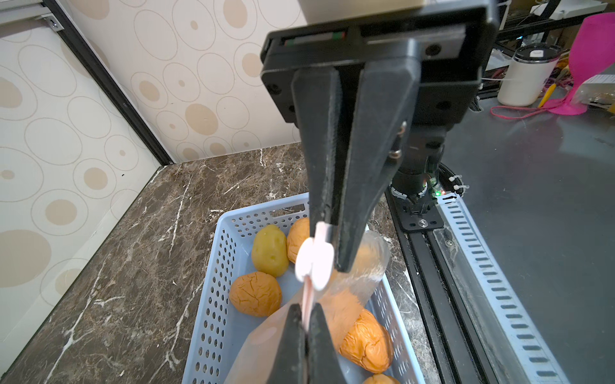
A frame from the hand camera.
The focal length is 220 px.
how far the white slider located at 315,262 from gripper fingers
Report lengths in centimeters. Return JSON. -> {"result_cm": 2.7}
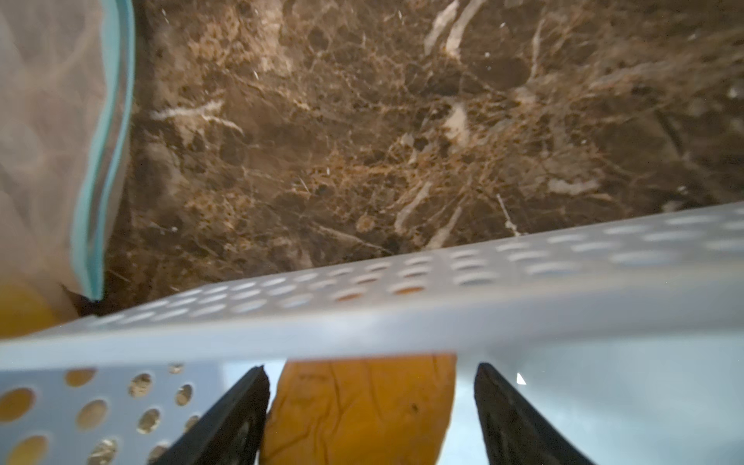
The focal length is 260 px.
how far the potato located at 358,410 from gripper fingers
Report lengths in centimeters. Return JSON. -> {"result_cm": 2.9}
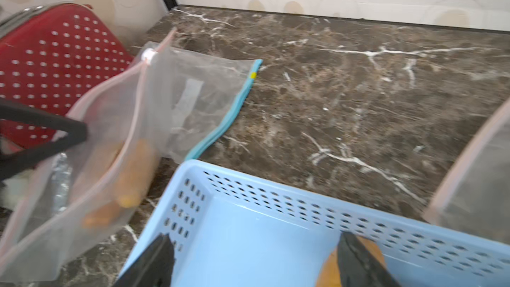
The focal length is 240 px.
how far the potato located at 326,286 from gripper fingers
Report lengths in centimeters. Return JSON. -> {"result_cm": 16.9}
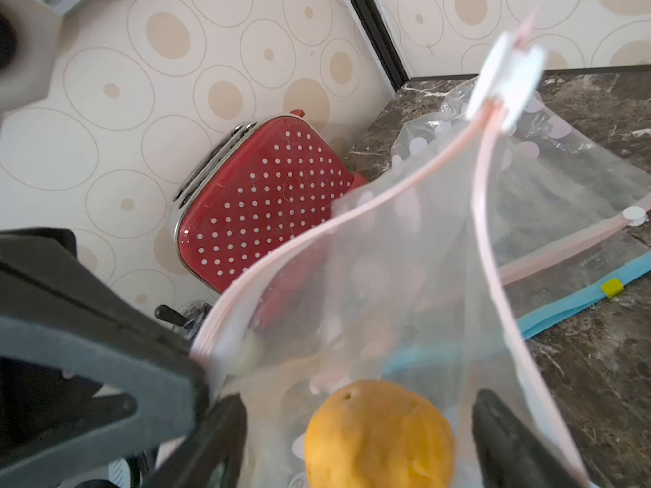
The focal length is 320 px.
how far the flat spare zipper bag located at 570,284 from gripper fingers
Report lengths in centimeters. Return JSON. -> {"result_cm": 28.3}
